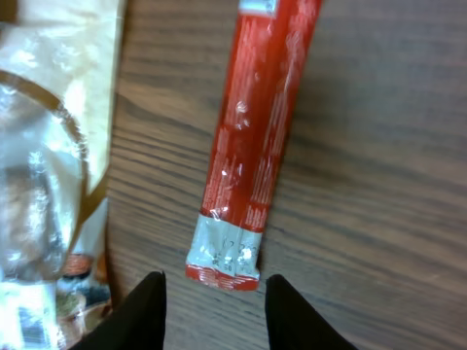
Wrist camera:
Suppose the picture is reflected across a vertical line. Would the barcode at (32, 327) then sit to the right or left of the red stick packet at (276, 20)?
Right.
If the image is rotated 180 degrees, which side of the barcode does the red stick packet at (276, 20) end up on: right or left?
Left.
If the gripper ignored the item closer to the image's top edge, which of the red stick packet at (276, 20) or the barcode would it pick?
The barcode.
